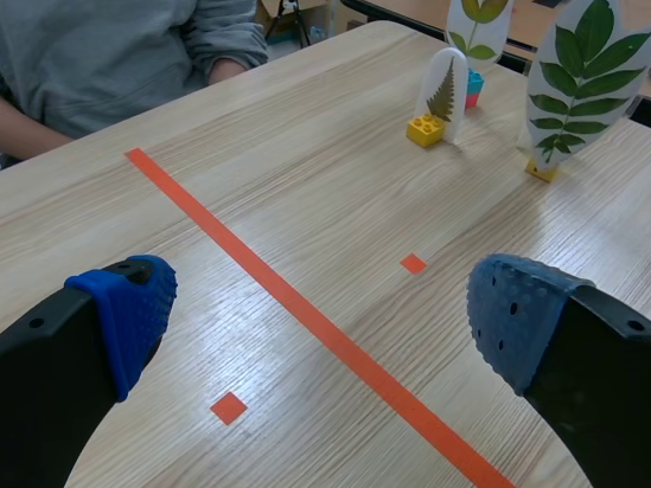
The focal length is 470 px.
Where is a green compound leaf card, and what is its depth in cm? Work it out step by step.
Pixel: (584, 64)
Edge pixels: (537, 52), (624, 112)
Span in pixels = √((624 − 537)² + (112 − 52)²) = 106 px
Actual span ≈ 9.9 cm
Distance = focal length × actual span / span in pixels = 470 × 9.9 / 106 = 43.9 cm
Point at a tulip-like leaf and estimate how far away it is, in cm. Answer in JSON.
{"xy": [485, 11], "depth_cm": 53.4}
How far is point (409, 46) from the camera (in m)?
0.748
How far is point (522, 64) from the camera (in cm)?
72.2
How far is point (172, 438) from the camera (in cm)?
33.2
